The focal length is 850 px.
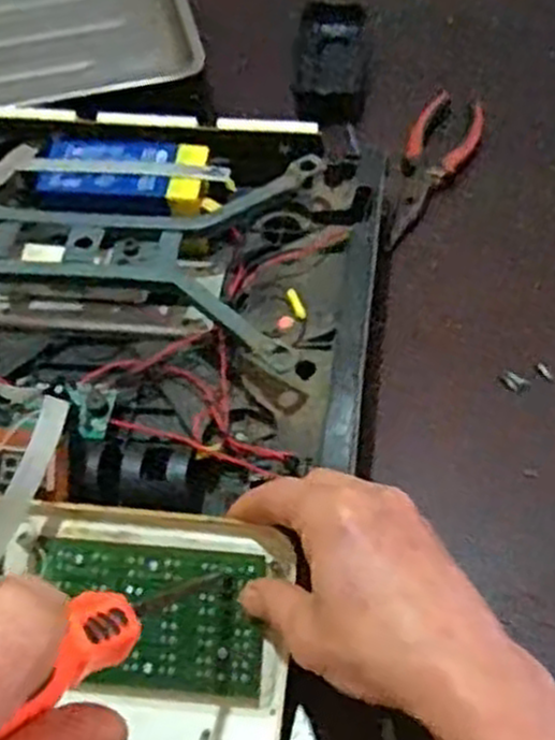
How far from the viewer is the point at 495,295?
0.563 m

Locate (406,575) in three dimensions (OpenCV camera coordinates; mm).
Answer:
(50, 79, 317)

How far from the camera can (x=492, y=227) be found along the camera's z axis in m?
0.593

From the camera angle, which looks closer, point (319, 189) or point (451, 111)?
point (319, 189)

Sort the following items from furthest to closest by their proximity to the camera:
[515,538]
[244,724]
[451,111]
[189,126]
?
[451,111] > [189,126] > [515,538] > [244,724]

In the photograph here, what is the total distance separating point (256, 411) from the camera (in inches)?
19.00

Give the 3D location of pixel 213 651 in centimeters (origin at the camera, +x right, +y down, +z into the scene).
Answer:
(-3.2, 13.6, 39.9)

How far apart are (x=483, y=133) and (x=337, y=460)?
0.330 m

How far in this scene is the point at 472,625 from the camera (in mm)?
306

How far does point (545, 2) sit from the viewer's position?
0.748 metres

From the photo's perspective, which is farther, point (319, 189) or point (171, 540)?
point (319, 189)

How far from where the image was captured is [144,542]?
411 mm

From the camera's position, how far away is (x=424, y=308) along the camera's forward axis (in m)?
0.562

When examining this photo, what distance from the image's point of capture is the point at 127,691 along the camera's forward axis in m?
0.403

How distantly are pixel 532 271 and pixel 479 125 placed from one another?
0.141 metres

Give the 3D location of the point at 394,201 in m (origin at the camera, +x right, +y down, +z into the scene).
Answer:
(0.082, -0.114, 0.607)

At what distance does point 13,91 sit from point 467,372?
382 mm

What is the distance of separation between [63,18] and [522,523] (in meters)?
0.526

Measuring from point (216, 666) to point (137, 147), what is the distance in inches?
13.42

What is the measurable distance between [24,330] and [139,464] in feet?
0.489

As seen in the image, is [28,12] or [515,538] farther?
[28,12]

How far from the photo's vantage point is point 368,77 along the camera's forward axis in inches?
27.36

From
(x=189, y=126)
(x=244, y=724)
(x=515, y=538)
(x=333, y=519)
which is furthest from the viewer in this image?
(x=189, y=126)
